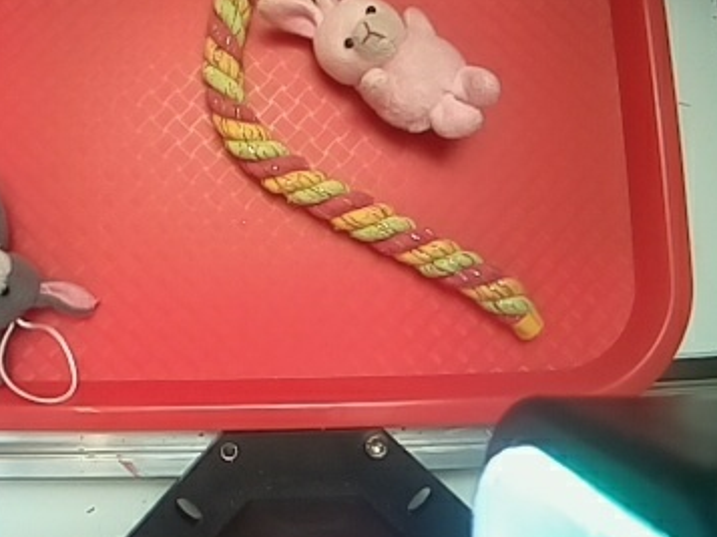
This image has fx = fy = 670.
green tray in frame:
False
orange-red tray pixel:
(x=446, y=354)
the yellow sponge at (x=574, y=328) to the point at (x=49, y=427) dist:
Yellow sponge not found
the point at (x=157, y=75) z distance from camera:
287 millimetres
